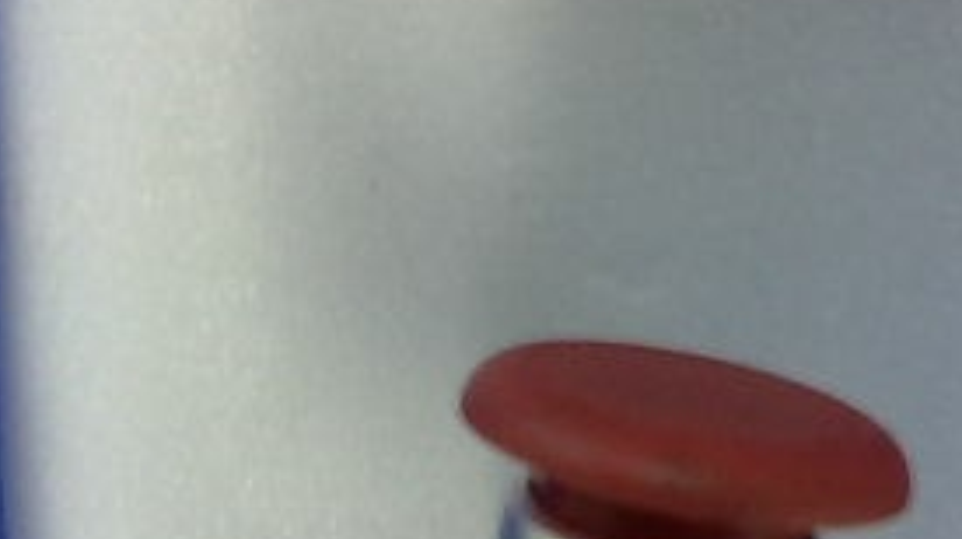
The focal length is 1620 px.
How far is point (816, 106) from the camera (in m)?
0.26
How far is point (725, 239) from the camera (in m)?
0.26
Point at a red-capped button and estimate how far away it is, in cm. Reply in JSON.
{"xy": [690, 463], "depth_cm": 14.7}
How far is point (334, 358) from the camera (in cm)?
26.4
